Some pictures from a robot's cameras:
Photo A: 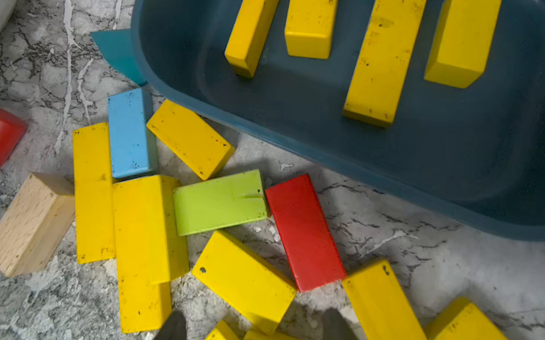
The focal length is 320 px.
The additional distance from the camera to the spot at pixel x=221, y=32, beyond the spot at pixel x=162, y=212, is 3.5 cm.
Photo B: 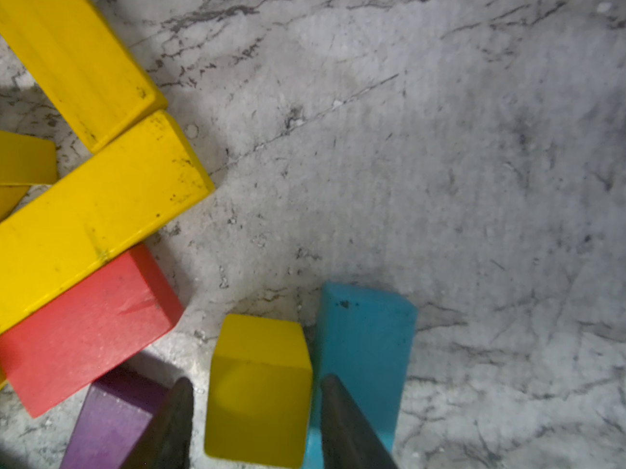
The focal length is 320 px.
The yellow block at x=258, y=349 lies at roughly 9.8 cm from the camera.
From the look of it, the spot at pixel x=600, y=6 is 12.6 cm from the camera.
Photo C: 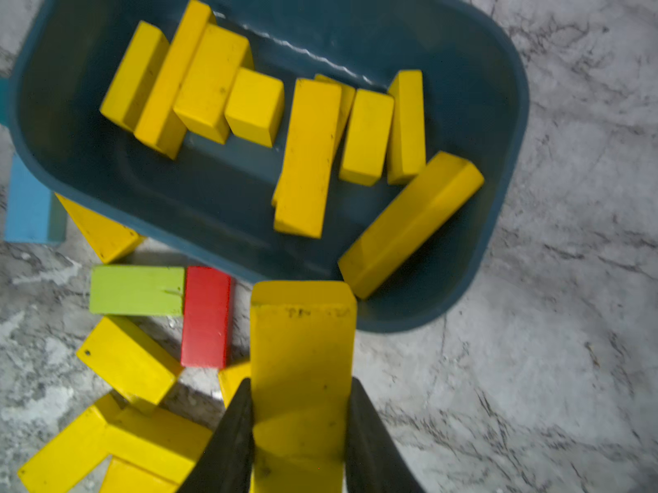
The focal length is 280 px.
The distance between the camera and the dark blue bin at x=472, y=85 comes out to 16.9 cm.
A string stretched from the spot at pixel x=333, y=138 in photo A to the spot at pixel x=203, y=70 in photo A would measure 10.4 cm.
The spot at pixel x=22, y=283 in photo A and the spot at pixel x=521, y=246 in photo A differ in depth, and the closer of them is the spot at pixel x=521, y=246 in photo A.
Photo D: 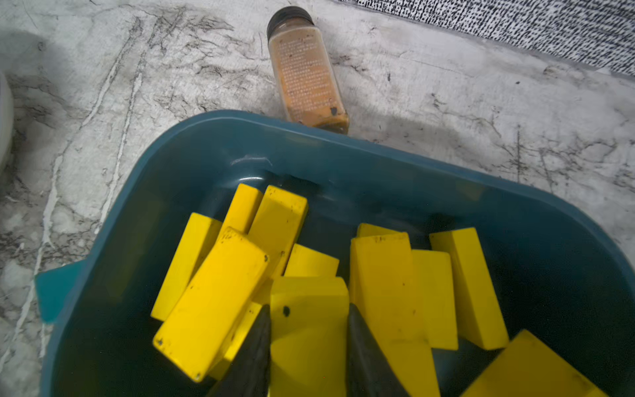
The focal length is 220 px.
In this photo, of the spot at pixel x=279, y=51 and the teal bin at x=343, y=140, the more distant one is the spot at pixel x=279, y=51.
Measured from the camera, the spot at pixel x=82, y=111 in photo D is 20.9 cm away.
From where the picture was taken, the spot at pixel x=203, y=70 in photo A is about 22.5 cm away.
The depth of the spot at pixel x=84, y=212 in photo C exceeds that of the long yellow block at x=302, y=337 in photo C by 8.7 cm.
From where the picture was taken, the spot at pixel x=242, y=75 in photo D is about 21.4 cm away.
